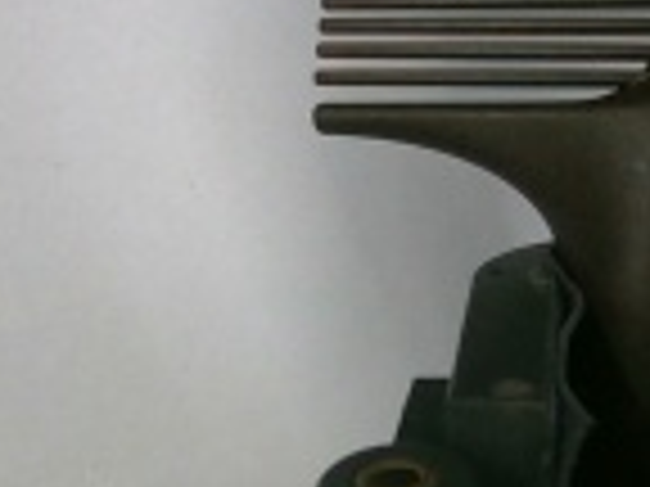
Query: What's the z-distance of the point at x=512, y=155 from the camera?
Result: Roughly 81 mm.
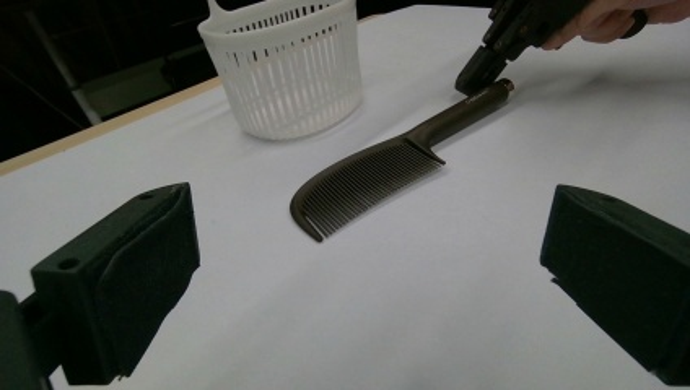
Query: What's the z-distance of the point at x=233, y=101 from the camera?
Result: Roughly 298 mm.
